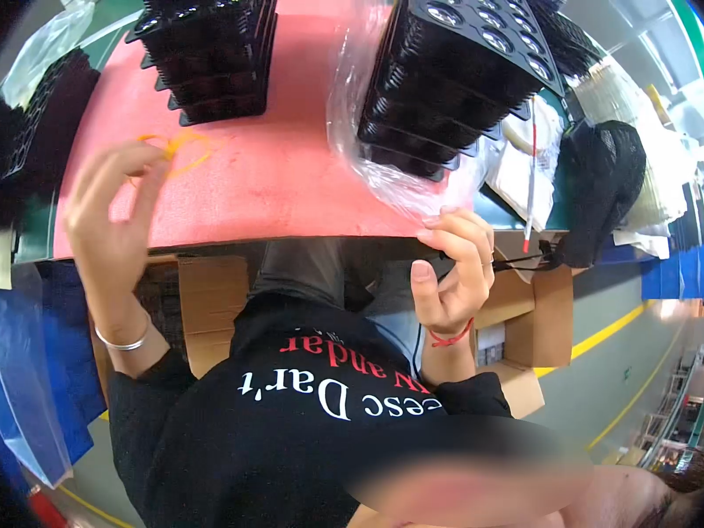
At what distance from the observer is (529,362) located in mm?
856

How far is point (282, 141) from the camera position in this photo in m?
0.240

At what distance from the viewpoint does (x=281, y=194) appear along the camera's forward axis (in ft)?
0.779

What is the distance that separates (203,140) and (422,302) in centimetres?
25.9

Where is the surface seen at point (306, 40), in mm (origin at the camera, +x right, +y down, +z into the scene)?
(-56, -263, 236)

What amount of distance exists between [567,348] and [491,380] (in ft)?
2.422

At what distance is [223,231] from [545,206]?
373 mm

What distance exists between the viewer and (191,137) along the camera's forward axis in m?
0.220

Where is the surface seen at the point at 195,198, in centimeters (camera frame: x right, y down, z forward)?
(-14.9, -6.2, 22.1)

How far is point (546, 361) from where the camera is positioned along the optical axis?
80.1cm

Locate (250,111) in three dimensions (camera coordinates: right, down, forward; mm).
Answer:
(-104, -154, 229)

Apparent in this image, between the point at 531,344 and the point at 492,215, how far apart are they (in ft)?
2.781

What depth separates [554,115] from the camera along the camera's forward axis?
1.034ft

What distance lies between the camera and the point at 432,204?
0.237 metres

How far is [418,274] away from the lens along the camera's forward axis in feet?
0.643

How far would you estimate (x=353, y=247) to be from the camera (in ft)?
1.754
